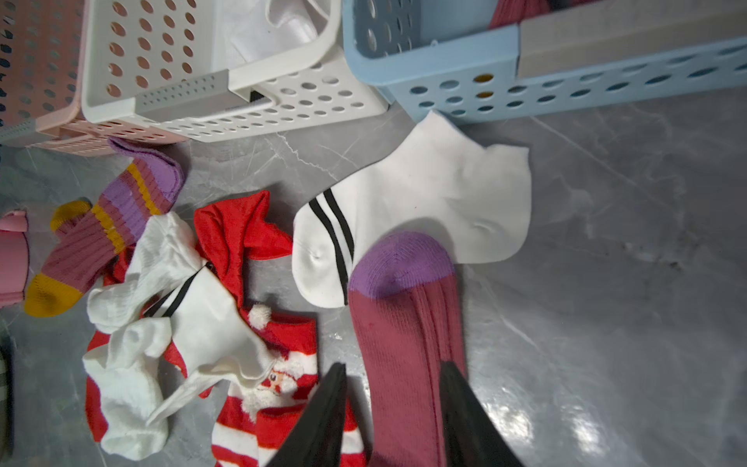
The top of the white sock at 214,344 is 5.3 centimeters above the table.
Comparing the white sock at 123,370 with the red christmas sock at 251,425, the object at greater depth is the white sock.
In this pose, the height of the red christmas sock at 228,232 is 2.6 centimeters.
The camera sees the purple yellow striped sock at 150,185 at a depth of 27.9 centimeters.
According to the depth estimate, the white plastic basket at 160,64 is 22.1 centimeters from the camera.
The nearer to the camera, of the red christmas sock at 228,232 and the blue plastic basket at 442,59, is the blue plastic basket.
